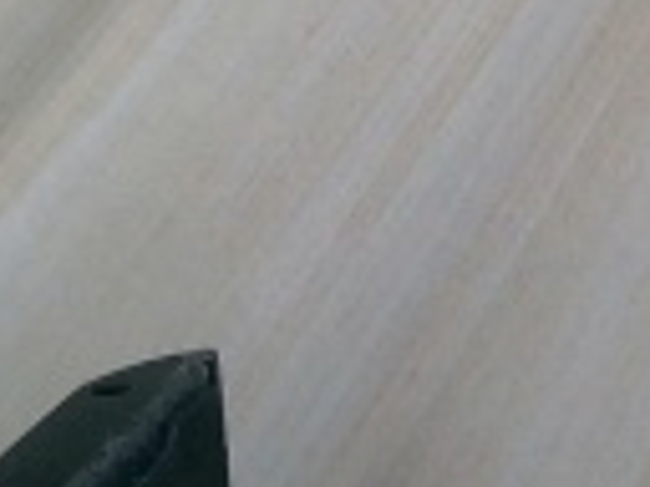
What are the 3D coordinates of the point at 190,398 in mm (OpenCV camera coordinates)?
(-10, 12, 87)

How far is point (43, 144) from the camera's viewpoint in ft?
0.49

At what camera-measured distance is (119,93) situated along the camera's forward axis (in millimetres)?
153

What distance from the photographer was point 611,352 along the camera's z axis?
0.420 feet

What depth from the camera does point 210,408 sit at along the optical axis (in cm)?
9.0

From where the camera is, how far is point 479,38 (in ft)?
0.50

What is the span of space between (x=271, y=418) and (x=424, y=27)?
58 millimetres

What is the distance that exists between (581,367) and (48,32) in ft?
0.27

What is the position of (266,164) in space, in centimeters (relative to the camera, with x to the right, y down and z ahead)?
(-0.7, -1.0, 14.6)

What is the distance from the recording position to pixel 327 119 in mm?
148

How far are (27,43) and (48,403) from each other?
0.168 feet

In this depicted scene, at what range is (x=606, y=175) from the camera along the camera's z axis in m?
0.14

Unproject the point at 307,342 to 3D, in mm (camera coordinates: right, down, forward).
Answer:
(-2, 12, 133)

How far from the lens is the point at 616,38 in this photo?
150 mm

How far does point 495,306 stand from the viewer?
5.22 inches
